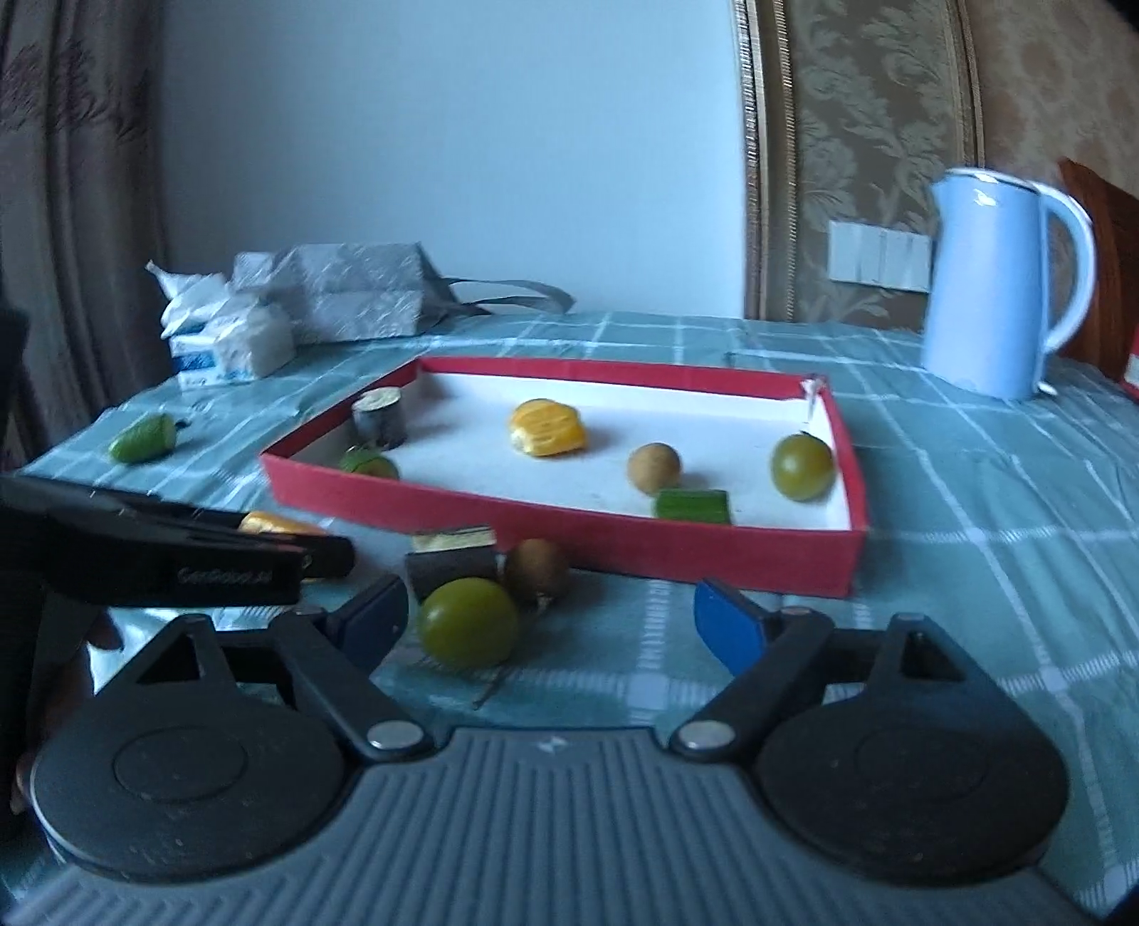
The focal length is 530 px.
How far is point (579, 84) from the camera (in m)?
0.674
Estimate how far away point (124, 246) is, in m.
0.811
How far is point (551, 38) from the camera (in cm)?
64.6
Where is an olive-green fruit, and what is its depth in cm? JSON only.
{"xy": [151, 435], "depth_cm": 35.4}
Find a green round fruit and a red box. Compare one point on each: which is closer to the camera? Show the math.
Green round fruit: at (468, 622), depth: about 17.0 cm
Red box: at (792, 560), depth: about 19.3 cm
Compare the depths: 17.0 < 19.3
Closer to the camera: green round fruit
